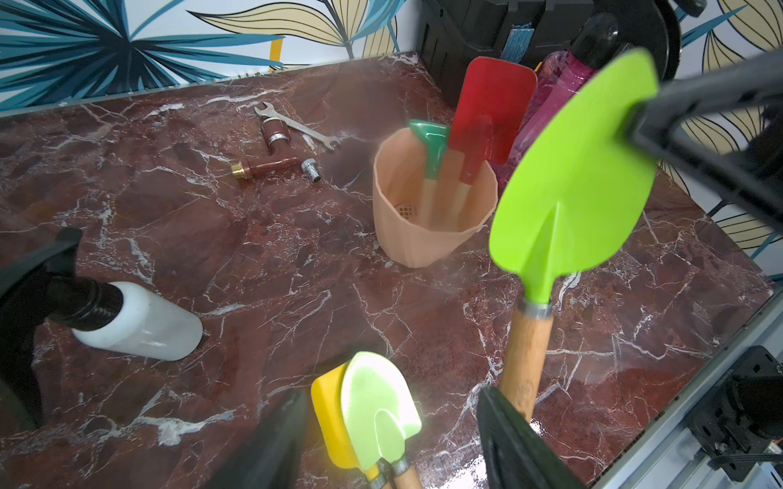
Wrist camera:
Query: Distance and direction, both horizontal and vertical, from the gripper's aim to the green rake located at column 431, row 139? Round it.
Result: right by 5 cm, then up by 5 cm
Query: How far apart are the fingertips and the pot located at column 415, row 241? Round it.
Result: 20 cm
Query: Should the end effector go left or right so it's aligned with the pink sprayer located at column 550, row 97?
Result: right
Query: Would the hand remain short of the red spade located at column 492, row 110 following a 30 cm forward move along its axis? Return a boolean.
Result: false
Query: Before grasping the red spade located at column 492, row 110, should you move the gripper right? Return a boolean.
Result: true
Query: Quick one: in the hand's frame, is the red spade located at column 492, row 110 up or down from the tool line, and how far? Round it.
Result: up by 8 cm
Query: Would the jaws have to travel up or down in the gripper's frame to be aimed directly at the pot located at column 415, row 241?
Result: down
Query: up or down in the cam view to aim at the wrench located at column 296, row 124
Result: up
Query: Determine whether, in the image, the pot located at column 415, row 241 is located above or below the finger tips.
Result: above
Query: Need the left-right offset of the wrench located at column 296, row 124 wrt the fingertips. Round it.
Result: left by 15 cm
